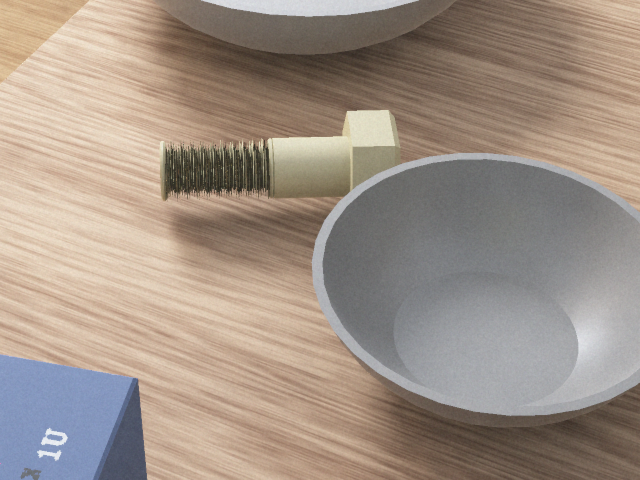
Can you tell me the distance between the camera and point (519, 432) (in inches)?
14.57

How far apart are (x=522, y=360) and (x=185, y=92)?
6.61 inches

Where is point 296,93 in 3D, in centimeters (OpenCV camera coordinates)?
(-0.9, -5.3, 48.1)

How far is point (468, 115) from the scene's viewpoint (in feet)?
1.557

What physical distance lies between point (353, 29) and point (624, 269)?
0.128 metres

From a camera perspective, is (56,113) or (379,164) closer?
(379,164)

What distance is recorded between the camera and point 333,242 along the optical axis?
1.257 ft

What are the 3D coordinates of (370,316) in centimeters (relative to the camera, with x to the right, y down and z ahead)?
(1.5, 2.2, 38.8)

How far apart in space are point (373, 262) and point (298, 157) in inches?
1.73

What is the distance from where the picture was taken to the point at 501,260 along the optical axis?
0.411 m

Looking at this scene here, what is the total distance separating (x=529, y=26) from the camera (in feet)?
1.696

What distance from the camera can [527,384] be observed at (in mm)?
378

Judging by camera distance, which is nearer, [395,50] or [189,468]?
[189,468]

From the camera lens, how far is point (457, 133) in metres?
0.467

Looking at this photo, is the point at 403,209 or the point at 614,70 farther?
the point at 614,70

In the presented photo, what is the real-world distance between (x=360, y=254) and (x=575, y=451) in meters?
0.085

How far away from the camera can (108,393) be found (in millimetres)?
280
